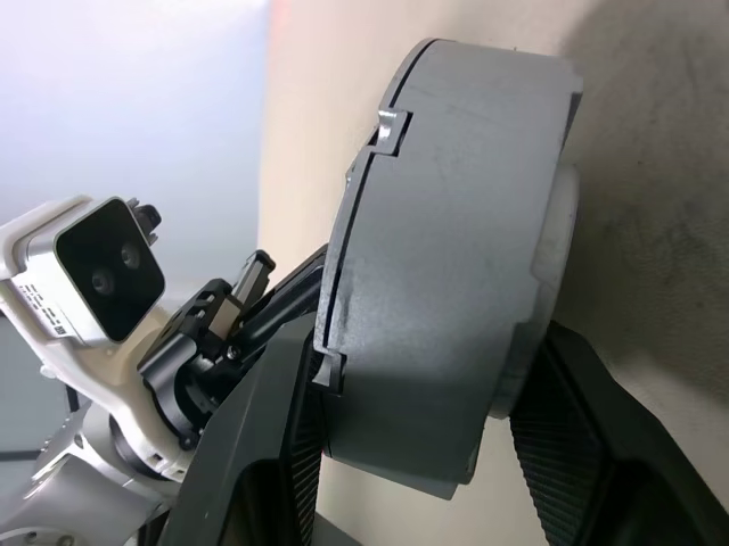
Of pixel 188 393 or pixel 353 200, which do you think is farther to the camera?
pixel 188 393

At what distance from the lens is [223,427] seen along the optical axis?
6.4 centimetres

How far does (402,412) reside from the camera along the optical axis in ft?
0.240

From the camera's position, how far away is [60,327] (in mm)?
139

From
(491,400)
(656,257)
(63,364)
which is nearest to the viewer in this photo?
(491,400)

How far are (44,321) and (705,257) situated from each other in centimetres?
17.2

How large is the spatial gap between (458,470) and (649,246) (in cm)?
6.2

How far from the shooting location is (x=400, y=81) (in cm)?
8.0

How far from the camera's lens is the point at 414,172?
0.233ft

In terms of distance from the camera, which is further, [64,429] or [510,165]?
[64,429]

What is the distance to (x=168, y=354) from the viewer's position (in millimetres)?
154

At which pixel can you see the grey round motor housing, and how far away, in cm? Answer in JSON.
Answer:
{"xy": [456, 262], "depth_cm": 6.7}

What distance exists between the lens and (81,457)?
17.2cm

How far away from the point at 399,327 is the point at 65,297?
11.4cm

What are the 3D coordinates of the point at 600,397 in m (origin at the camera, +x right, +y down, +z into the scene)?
(0.035, 0.018, 0.064)

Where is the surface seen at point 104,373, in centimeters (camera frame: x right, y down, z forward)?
(-8.6, 3.4, 15.1)

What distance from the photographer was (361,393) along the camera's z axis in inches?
2.91

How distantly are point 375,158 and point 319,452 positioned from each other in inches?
2.02
